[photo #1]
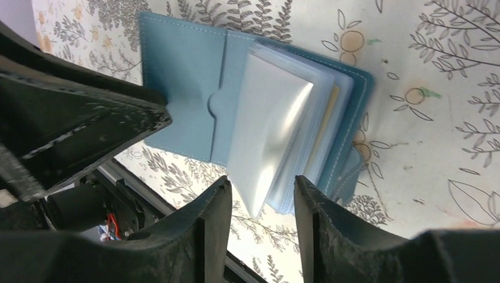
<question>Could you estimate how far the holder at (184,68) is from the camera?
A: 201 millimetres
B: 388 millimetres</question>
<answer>A</answer>
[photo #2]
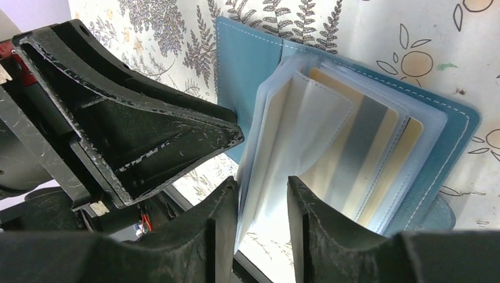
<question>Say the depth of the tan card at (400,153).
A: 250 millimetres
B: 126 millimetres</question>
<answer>B</answer>
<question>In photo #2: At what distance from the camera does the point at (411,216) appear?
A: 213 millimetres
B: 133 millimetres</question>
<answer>B</answer>
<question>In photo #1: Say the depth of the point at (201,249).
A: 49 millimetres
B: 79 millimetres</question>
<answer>B</answer>
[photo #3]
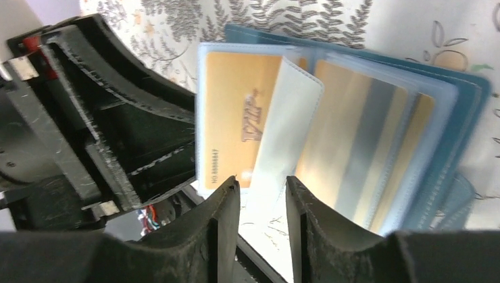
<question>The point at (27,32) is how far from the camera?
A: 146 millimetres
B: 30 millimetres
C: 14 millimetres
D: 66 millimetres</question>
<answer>A</answer>
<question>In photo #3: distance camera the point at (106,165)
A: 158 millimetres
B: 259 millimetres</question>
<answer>A</answer>
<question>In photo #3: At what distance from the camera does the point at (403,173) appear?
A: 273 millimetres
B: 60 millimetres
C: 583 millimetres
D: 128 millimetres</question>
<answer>D</answer>
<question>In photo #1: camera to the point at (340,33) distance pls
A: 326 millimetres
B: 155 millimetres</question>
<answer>B</answer>
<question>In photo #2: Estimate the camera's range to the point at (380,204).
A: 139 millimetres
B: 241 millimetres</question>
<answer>A</answer>
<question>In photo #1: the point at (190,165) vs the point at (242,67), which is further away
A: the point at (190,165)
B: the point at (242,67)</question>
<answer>A</answer>
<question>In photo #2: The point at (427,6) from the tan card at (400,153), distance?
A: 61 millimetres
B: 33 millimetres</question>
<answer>A</answer>
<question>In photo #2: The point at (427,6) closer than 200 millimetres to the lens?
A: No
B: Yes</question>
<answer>B</answer>
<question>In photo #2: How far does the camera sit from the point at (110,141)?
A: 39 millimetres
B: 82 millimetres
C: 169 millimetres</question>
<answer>C</answer>
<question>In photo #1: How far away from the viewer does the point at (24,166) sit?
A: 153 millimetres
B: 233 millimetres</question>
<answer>A</answer>
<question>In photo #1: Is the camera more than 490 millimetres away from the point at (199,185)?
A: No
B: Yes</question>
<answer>A</answer>
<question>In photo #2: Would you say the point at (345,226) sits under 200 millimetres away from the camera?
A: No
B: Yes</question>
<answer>B</answer>
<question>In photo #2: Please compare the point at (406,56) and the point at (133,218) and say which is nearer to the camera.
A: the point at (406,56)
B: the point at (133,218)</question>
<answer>A</answer>
